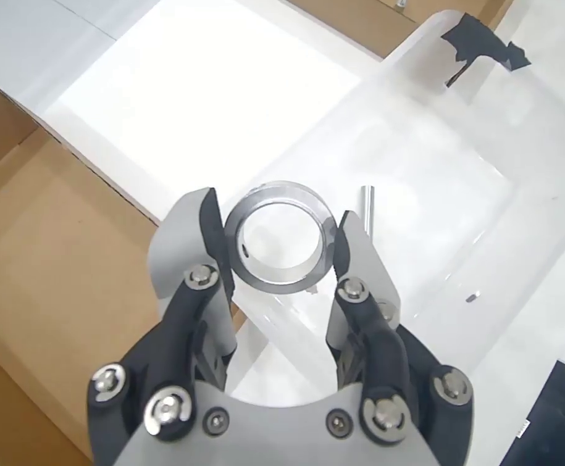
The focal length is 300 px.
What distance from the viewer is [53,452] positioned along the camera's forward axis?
0.24m

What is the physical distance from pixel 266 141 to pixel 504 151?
265mm

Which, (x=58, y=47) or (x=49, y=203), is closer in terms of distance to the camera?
(x=49, y=203)

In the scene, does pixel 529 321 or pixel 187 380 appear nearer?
pixel 187 380

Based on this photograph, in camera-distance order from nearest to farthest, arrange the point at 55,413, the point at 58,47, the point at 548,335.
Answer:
1. the point at 55,413
2. the point at 548,335
3. the point at 58,47

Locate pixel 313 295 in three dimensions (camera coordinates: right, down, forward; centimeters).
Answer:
(3.0, 6.0, 29.5)

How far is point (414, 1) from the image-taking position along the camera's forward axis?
0.35 meters

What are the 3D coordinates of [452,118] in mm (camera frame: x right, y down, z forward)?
(193, -130, 336)

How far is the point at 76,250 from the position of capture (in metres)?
0.28

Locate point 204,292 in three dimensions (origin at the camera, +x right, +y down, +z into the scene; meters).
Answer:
(-0.024, 0.018, 0.092)

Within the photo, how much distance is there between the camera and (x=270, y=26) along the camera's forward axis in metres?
0.34

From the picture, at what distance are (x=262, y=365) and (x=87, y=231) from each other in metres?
0.22

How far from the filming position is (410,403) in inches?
2.65

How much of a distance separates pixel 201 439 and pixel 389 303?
6.4 cm

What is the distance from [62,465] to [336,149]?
1.280ft

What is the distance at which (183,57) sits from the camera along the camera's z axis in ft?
1.07

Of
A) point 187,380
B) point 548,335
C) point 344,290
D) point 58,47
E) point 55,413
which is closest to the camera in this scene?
point 187,380

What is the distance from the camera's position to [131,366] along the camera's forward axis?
0.248ft

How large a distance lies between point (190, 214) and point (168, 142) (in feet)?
0.76

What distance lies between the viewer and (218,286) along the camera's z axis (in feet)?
0.31

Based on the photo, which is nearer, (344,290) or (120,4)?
(344,290)

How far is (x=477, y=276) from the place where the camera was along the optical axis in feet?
1.02

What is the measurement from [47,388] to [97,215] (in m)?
0.17
